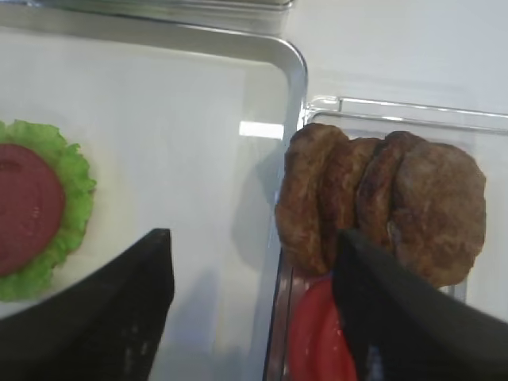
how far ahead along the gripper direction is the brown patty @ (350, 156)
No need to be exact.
Approximately 10cm.
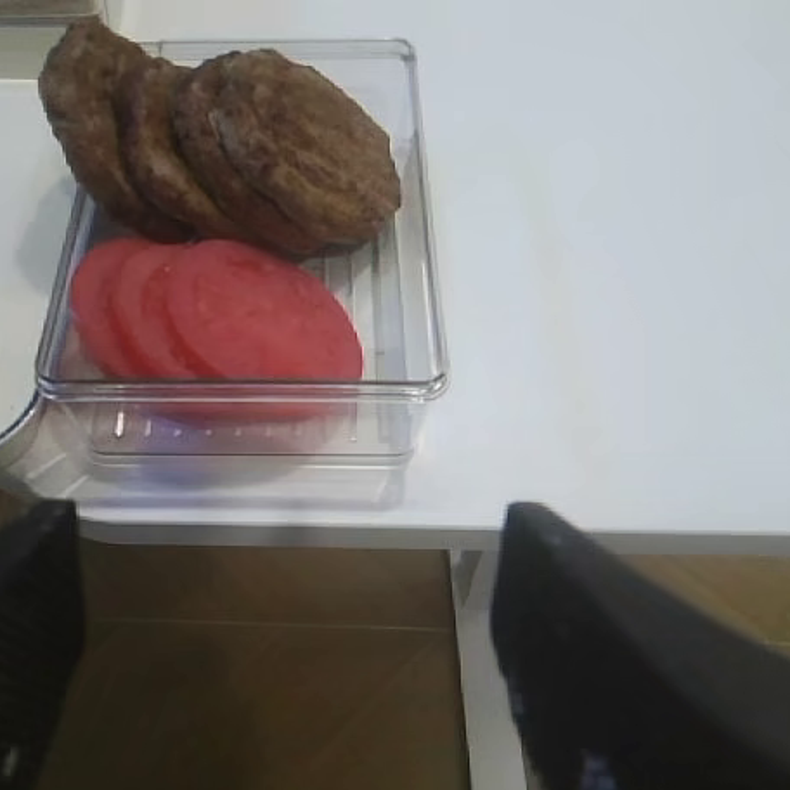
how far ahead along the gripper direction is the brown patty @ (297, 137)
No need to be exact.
Approximately 25cm.
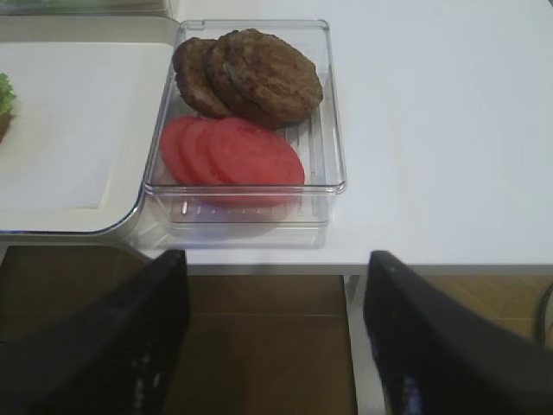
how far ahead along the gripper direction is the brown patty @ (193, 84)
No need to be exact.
Approximately 23cm.
